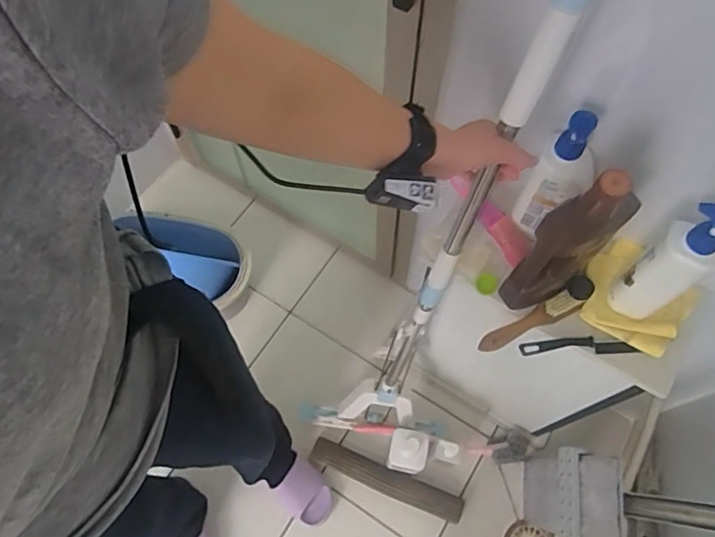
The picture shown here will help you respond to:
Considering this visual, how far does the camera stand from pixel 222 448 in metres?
0.753

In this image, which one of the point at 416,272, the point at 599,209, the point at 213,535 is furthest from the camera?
the point at 416,272

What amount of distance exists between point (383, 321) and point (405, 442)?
439 mm

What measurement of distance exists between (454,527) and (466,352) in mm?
449

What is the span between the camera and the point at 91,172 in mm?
205

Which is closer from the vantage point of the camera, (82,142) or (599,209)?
(82,142)

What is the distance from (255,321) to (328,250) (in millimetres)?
305

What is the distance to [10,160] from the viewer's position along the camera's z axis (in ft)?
0.600

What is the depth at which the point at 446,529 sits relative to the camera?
119.5cm

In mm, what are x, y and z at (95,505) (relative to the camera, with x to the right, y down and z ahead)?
(-203, 184, 407)

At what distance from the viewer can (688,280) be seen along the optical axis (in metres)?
0.641

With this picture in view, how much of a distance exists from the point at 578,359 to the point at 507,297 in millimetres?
162

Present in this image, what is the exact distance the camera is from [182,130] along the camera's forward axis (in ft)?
5.042

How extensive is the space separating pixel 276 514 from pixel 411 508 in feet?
1.010

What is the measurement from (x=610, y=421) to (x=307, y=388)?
0.757 m

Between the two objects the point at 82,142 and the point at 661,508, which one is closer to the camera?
the point at 82,142

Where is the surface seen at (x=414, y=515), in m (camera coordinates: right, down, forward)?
(0.129, 0.563, 1.200)

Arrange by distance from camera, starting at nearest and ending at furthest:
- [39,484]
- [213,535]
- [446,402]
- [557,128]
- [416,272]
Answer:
[39,484], [557,128], [213,535], [446,402], [416,272]

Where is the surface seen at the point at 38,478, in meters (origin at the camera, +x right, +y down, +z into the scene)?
(-0.171, 0.112, 0.282)

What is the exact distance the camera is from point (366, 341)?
56.15 inches

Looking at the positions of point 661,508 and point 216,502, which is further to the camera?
point 216,502

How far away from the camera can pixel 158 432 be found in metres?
0.434

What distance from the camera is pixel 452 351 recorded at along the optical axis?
109.3 centimetres
